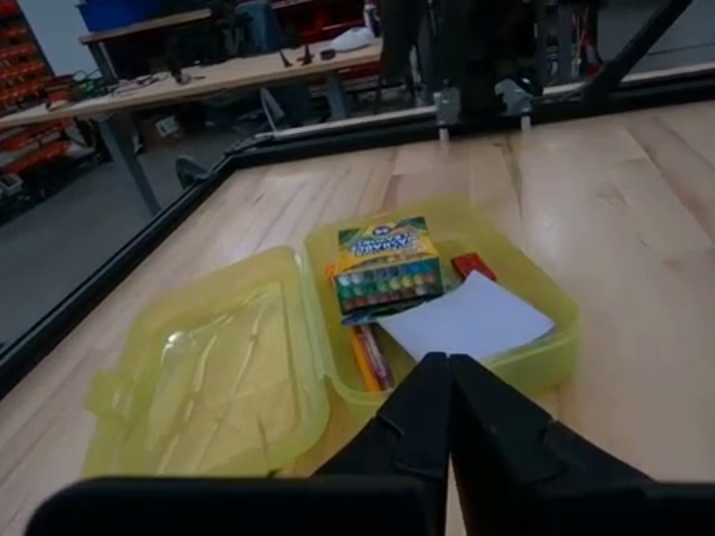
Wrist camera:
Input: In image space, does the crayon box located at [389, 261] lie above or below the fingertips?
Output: above
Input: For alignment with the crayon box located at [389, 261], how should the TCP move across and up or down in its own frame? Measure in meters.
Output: 0.024 meters left / 0.045 meters down
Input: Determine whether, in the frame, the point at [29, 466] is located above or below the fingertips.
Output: below
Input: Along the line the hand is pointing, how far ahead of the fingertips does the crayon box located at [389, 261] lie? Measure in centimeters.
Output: 24.1 centimeters
